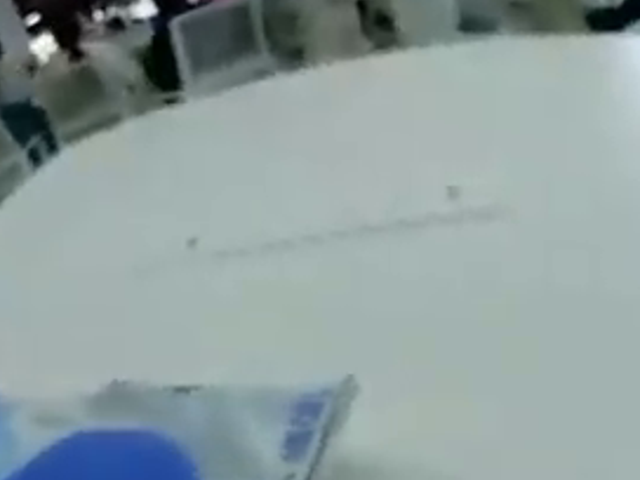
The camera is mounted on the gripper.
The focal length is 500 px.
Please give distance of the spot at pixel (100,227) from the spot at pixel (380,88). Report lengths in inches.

~15.2 inches

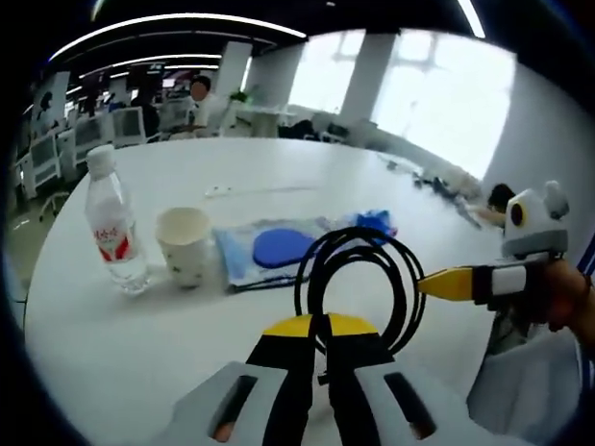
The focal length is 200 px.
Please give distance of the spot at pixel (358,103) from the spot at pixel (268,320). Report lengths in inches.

~126.8 inches

